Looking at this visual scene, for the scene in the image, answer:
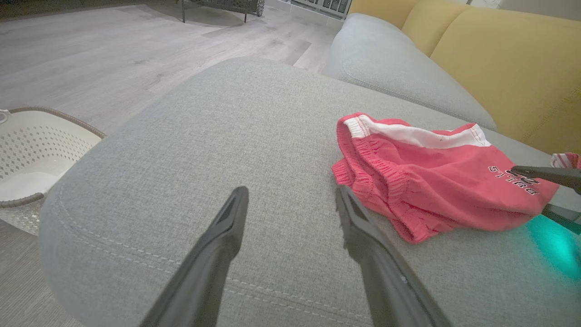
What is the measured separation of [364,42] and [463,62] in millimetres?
527

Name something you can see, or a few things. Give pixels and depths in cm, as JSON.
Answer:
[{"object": "garment", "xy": [444, 186], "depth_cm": 20.4}]

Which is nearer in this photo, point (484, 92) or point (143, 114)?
point (143, 114)

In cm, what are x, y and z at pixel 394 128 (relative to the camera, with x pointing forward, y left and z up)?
(22.3, -10.5, 4.5)

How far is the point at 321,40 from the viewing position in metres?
2.537

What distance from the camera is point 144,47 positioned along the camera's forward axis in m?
1.241

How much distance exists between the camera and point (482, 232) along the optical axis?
0.230 metres

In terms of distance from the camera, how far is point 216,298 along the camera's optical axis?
6.6 centimetres

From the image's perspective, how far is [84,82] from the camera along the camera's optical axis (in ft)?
2.850

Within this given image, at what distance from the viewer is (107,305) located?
0.553 feet

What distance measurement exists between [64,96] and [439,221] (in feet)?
3.888

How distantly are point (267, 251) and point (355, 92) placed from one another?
14.14 inches

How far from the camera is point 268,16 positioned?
2.799m

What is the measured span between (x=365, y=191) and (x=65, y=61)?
4.714 feet

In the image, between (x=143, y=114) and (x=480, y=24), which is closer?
(x=143, y=114)

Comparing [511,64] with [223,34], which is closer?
[511,64]

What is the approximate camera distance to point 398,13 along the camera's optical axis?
231.0 cm

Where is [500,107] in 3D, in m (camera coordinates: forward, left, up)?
(0.740, -0.731, 0.227)
